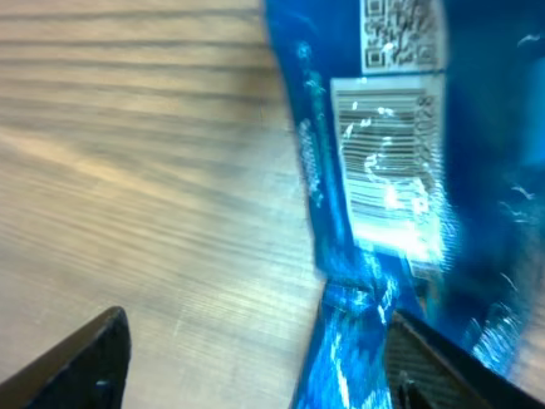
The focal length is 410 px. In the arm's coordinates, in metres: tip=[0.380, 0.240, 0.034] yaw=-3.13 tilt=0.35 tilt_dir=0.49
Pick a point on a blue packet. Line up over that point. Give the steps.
Blue packet: pixel (441, 50)
Spot straight below the gripper: (294, 227)
Offset right in the image ≈ 0.029 m
Offset up in the image ≈ 0.059 m
Image right, in the arm's axes = (cos(yaw), sin(yaw)) = (cos(-3.13), sin(-3.13)) = (-1.000, -0.012)
Image up, in the arm's axes = (-sin(yaw), cos(yaw)) = (0.012, -1.000)
Move = offset right × image right + offset up × image up = 0.029 × (-1.000, -0.012) + 0.059 × (0.012, -1.000) = (-0.028, -0.059) m
Target = tip + move = (0.380, 0.240) + (-0.028, -0.059) = (0.352, 0.181) m
Distance to move = √((-0.028)² + (-0.059)²) = 0.065 m
Lined up before moving (within 0.02 m)? 0.065 ≥ 0.02, so no
